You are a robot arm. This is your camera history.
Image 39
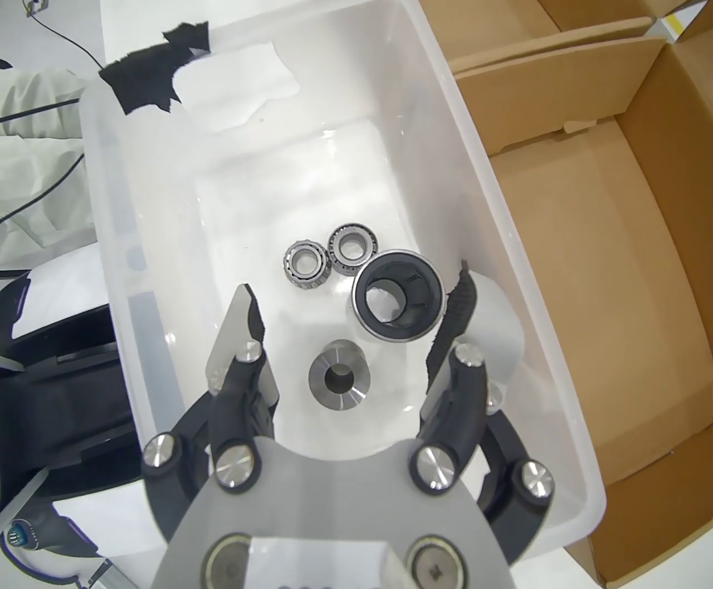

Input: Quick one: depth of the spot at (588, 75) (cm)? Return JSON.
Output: {"value_cm": 17.1}
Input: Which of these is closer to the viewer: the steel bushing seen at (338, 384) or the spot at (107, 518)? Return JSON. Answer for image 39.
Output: {"value": "steel bushing seen at (338, 384)"}
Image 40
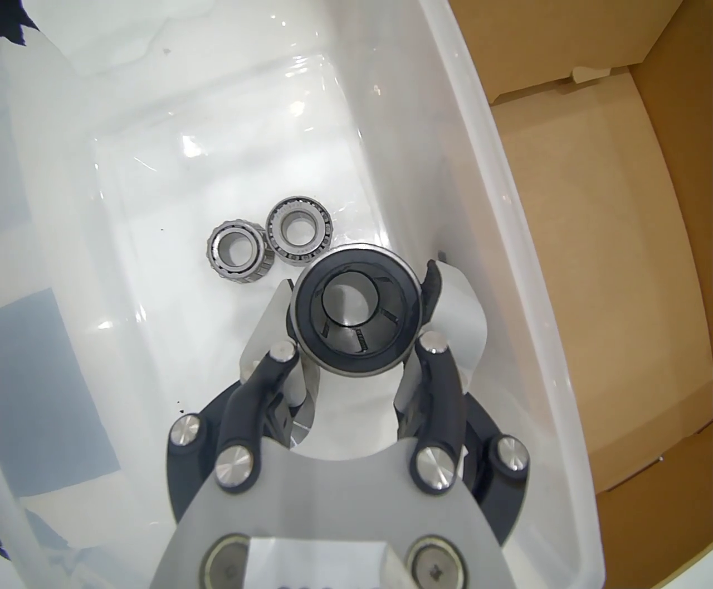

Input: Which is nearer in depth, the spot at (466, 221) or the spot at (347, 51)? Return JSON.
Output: {"value": "spot at (466, 221)"}
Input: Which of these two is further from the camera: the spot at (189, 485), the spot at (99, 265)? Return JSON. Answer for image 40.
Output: {"value": "spot at (99, 265)"}
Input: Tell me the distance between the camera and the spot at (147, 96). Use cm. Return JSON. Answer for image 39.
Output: {"value_cm": 15.7}
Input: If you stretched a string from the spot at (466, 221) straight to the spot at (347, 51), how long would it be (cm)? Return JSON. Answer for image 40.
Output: {"value_cm": 14.5}
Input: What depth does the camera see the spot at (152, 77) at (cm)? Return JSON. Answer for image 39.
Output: {"value_cm": 15.0}
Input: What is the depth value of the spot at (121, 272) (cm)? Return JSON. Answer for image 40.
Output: {"value_cm": 16.6}
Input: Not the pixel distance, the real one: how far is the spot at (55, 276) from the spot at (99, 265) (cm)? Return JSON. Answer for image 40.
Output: {"value_cm": 3.3}
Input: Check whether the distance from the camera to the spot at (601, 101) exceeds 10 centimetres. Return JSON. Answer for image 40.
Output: {"value": true}
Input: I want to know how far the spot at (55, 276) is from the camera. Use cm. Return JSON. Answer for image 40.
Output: {"value_cm": 16.4}
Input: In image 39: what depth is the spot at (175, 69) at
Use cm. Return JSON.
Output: {"value_cm": 15.1}
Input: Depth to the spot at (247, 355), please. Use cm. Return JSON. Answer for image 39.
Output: {"value_cm": 8.9}
